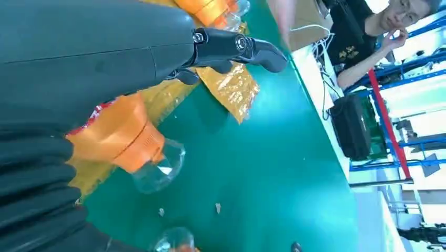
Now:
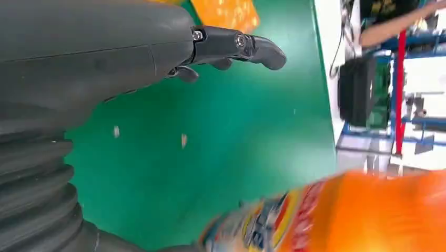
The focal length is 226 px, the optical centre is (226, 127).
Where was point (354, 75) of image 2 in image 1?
[344, 113]
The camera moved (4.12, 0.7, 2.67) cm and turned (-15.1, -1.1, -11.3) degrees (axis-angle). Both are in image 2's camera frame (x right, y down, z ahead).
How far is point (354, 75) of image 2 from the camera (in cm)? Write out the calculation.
In image 1: (344, 113)
Lens distortion: small
With the camera's turn undone = (344, 113) rotated by (15.1, 1.1, 11.3) degrees = (361, 76)
Disparity in x = 361 − 354 = 7 px, too small to triangulate
Depth by eye ≈ 83.9 cm
